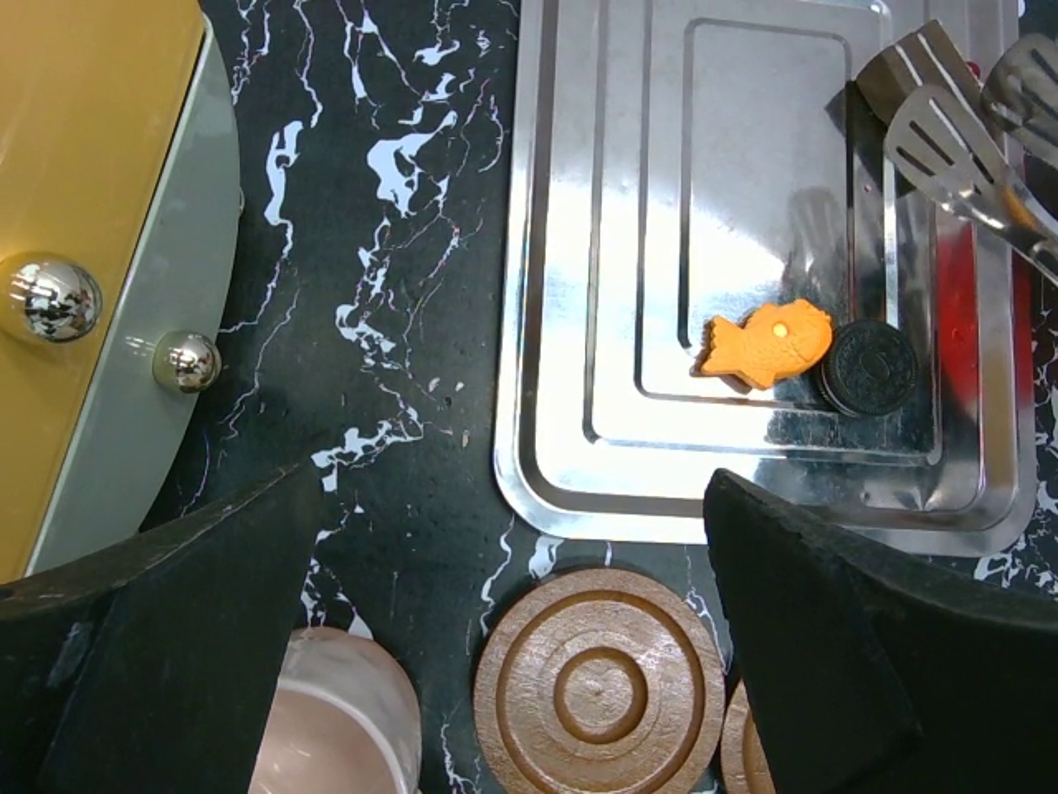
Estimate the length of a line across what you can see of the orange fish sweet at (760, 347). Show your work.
Physical size ≈ 5.8 cm
Edges: (709, 355), (832, 336)
Size in pixels = √((832 − 709)² + (355 − 336)²) = 124 px
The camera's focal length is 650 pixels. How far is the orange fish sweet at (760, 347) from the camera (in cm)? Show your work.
Distance = focal length × physical size ÷ size in pixels = 650 × 5.8 ÷ 124 = 30.4 cm
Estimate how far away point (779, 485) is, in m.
0.302
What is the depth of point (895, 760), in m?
0.074
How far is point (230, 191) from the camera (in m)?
0.246
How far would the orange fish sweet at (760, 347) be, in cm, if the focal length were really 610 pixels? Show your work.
Distance = focal length × physical size ÷ size in pixels = 610 × 5.8 ÷ 124 = 28.5 cm
